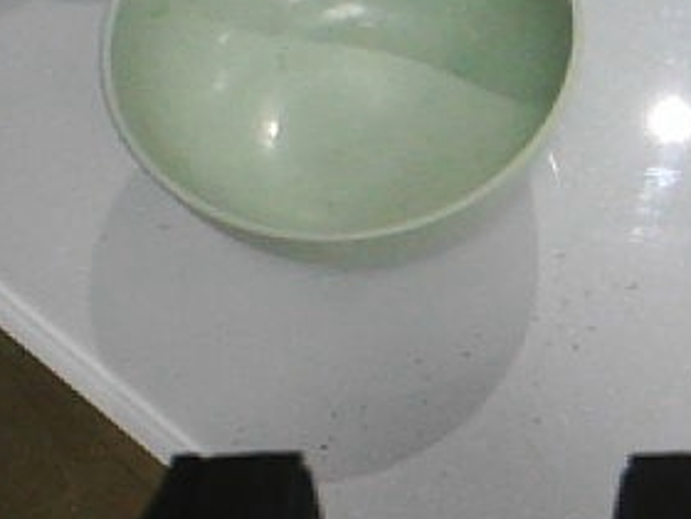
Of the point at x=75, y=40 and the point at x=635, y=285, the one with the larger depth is the point at x=75, y=40.
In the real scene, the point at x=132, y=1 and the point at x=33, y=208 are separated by 3.1 inches, point to point.
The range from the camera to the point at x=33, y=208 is 15.5 inches.
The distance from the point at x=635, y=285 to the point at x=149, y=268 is 5.8 inches.
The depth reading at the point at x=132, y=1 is 13.9 inches.
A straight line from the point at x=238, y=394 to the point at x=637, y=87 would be 6.3 inches long.
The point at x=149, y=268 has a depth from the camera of 14.9 inches.
